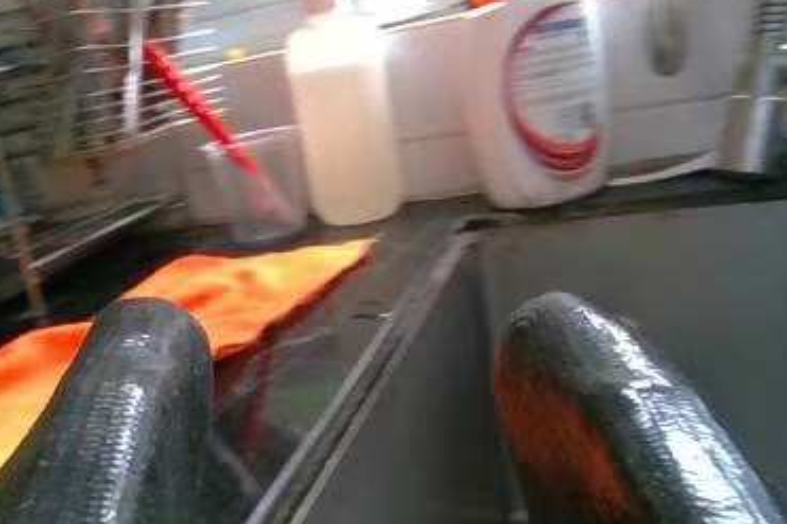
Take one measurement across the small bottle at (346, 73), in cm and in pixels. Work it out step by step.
Physical span ≈ 6.6 cm
Edges: (289, 80), (384, 70)
Span in pixels = √((384 − 289)² + (80 − 70)²) = 96 px
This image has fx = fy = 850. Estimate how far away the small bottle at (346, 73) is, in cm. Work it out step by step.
Depth = focal length × physical span / span in pixels = 850 × 6.6 / 96 = 58.4 cm
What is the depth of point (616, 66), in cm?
55.9
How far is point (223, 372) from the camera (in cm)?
38.0
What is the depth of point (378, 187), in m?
0.60
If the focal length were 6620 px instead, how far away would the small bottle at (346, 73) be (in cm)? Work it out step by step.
Depth = focal length × physical span / span in pixels = 6620 × 6.6 / 96 = 455.1 cm
